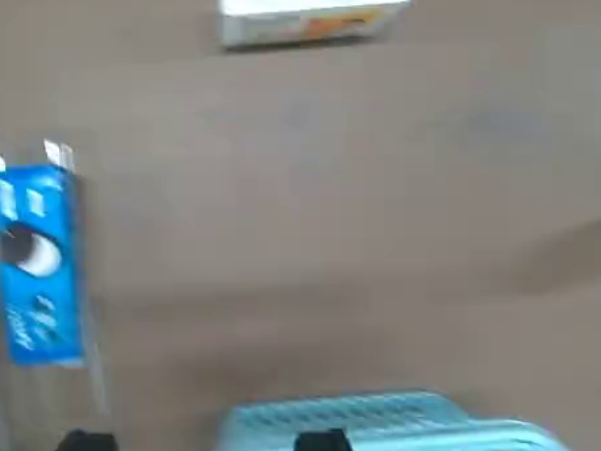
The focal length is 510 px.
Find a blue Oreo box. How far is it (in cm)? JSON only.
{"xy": [33, 208], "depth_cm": 44.0}
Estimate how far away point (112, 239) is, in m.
0.534
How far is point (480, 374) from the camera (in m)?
0.595
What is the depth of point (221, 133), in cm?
52.6
